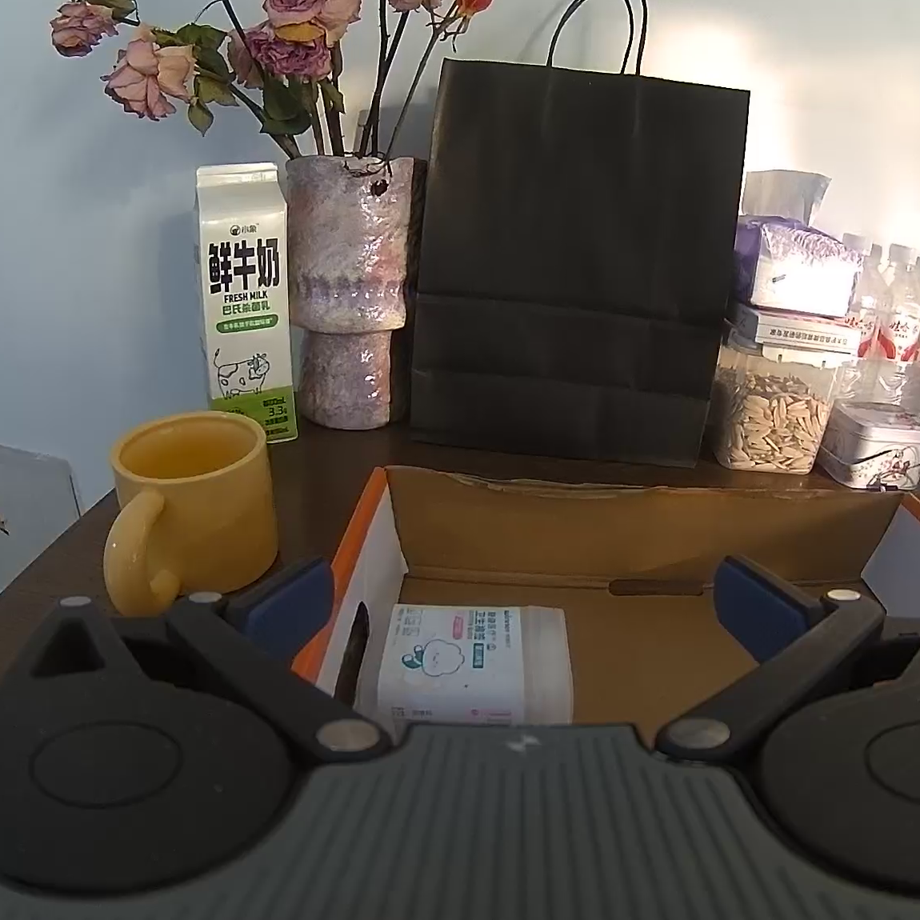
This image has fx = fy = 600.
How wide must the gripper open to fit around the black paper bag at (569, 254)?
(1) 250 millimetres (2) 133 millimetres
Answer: 1
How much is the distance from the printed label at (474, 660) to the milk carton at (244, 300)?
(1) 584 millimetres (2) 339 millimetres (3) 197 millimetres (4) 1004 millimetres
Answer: 2
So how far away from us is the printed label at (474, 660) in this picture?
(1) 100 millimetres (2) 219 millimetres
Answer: 2
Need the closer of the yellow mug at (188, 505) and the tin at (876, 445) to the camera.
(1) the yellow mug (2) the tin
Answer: 1
